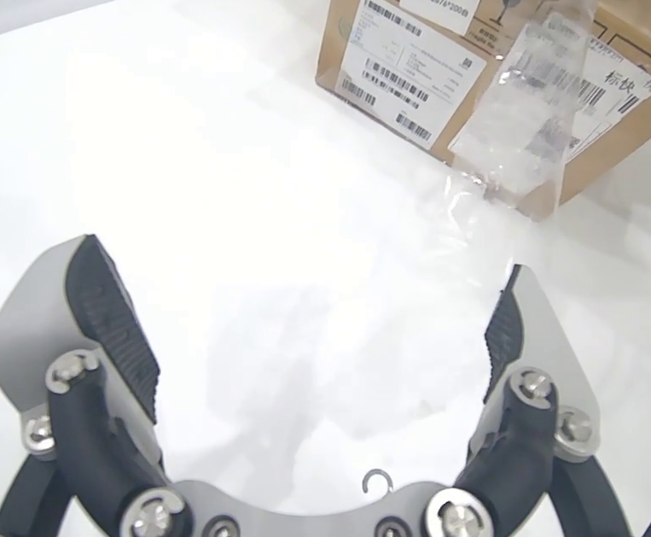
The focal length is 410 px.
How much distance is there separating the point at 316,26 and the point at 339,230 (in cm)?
23.1

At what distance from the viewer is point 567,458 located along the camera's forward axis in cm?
8.2

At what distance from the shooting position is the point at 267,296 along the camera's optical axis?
0.925 feet

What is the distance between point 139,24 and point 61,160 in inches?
6.33

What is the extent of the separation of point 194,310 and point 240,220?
0.075 meters

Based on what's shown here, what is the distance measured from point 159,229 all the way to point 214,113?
116mm

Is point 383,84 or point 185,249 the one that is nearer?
point 185,249

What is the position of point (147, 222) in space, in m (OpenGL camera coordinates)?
(-0.127, 0.033, -0.285)

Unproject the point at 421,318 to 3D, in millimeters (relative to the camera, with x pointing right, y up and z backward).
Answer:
(69, -36, -298)

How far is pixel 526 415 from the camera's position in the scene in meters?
0.080

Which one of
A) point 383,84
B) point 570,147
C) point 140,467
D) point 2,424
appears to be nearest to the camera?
point 140,467

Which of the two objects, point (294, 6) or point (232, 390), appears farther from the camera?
point (294, 6)

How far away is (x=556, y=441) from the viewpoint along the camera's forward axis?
8.2cm

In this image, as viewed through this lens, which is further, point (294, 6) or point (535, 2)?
point (294, 6)

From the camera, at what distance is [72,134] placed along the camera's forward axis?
0.978 ft

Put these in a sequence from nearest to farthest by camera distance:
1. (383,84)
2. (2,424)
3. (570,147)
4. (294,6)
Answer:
(2,424)
(570,147)
(383,84)
(294,6)

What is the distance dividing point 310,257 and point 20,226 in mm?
203

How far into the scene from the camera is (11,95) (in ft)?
0.982

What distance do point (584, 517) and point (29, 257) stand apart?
0.310 metres

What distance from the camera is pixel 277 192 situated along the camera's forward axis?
0.315 metres

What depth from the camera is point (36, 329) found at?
0.077 m

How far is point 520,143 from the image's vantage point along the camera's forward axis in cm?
30.1

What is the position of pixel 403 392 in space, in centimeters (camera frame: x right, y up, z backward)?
(5.1, -8.2, -27.5)
